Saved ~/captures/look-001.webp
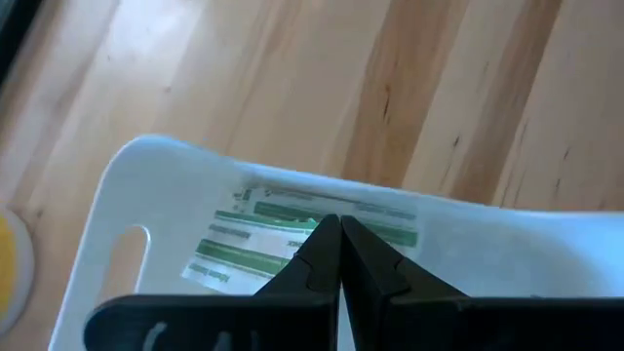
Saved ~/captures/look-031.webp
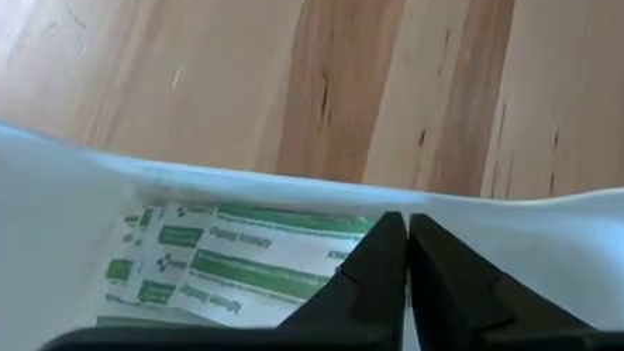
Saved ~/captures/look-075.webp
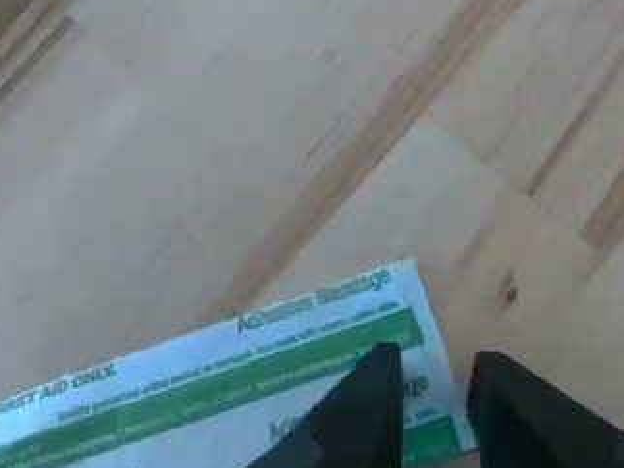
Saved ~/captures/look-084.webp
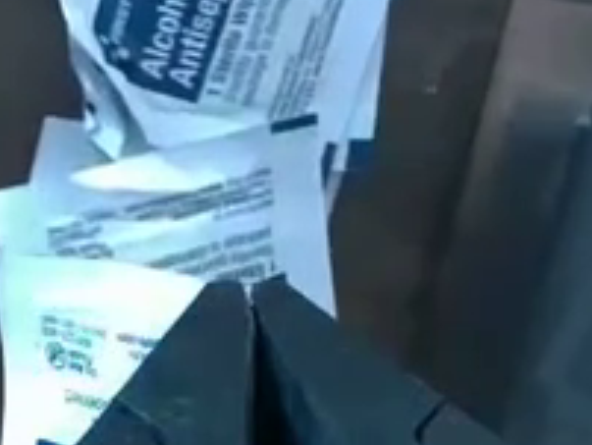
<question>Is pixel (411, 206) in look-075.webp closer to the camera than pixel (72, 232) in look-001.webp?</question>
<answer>yes</answer>
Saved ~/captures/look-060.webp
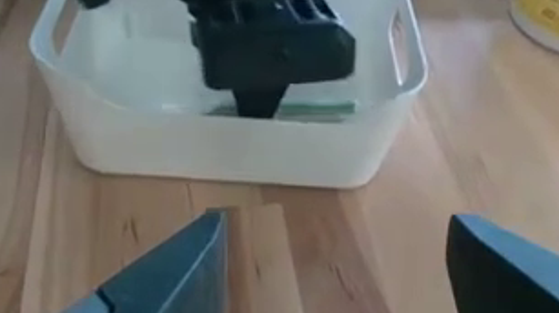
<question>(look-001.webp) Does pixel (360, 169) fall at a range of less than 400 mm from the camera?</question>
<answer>yes</answer>
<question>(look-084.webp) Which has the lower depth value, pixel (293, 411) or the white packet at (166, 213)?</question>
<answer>pixel (293, 411)</answer>
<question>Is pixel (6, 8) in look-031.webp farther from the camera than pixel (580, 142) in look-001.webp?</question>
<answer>yes</answer>
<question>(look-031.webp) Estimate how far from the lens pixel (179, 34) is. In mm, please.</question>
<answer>210</answer>
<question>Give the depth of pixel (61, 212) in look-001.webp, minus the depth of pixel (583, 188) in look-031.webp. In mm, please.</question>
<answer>89</answer>
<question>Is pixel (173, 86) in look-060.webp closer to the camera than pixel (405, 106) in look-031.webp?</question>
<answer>no</answer>
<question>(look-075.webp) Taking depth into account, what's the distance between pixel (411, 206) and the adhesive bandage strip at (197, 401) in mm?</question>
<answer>42</answer>
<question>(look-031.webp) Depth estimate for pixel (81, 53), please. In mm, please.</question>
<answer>221</answer>
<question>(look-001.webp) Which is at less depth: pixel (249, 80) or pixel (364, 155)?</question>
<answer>pixel (364, 155)</answer>
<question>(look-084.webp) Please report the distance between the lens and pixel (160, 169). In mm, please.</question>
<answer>142</answer>
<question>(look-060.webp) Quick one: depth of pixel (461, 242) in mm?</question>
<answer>98</answer>
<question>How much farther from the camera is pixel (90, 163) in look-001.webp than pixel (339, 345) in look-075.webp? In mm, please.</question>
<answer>155</answer>
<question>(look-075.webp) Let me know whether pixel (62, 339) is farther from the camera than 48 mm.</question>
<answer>yes</answer>
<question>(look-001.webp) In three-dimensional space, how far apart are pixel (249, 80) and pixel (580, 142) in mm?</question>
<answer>190</answer>
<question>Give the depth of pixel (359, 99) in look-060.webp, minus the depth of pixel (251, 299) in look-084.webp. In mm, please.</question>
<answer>287</answer>
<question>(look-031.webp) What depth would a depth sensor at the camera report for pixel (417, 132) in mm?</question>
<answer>172</answer>
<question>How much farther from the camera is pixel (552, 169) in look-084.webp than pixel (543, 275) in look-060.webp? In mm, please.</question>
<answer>103</answer>
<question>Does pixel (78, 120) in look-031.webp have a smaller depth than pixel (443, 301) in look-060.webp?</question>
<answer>yes</answer>
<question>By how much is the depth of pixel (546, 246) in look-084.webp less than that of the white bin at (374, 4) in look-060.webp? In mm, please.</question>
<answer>211</answer>
